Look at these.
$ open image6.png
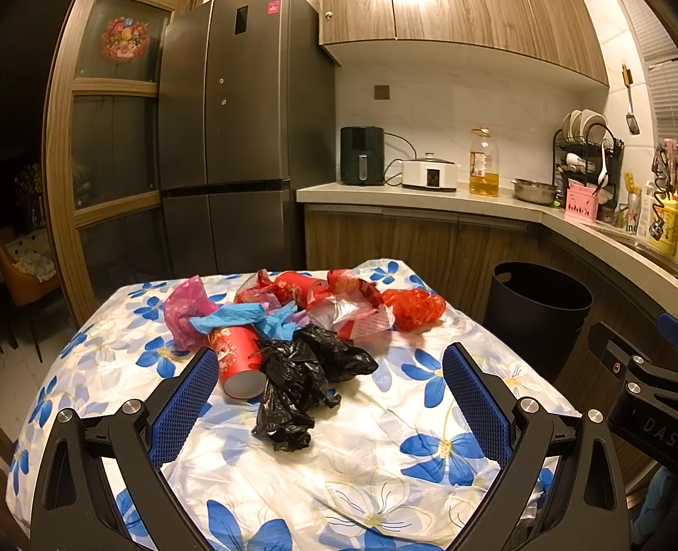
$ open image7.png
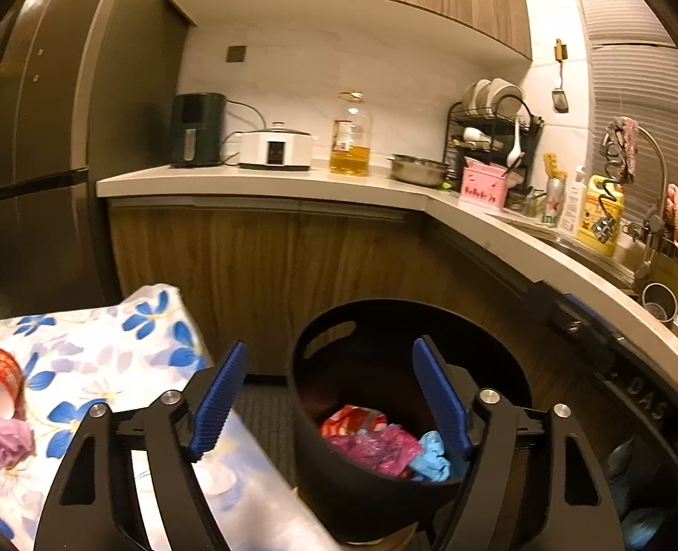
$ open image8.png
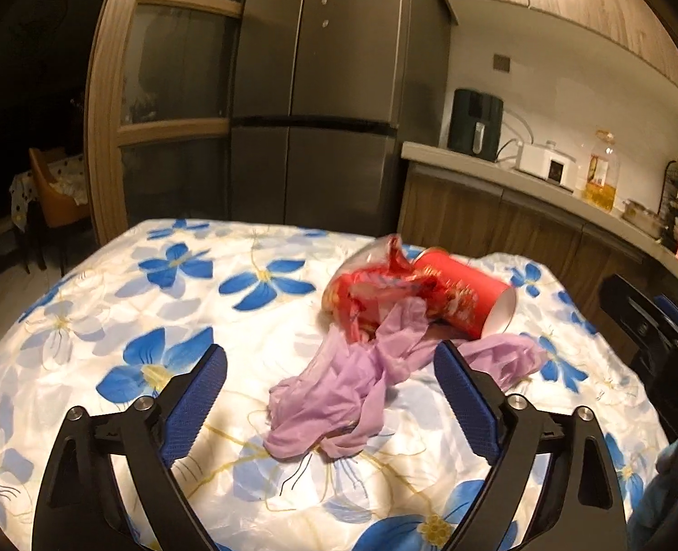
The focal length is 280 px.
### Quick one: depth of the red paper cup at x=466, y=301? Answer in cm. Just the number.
19.7

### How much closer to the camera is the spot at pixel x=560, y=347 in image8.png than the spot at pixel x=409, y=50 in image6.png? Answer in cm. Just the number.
75.4

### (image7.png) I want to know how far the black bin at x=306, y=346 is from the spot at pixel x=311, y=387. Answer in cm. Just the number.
7.6

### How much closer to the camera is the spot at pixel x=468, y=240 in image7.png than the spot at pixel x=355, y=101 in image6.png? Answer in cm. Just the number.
82.1

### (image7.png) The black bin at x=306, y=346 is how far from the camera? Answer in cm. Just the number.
26.0

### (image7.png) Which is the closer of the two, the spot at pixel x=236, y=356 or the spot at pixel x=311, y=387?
spot at pixel x=236, y=356

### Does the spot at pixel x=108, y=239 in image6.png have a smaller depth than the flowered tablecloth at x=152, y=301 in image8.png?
no

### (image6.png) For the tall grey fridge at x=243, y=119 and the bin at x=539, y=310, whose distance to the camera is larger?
tall grey fridge

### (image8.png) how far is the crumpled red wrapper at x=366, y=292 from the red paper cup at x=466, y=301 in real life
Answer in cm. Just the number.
7.8

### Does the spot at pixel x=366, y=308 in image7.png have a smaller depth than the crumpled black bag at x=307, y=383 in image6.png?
no

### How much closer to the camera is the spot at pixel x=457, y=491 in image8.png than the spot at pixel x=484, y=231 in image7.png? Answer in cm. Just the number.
34.9

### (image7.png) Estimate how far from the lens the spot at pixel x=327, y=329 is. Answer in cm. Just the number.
28.8

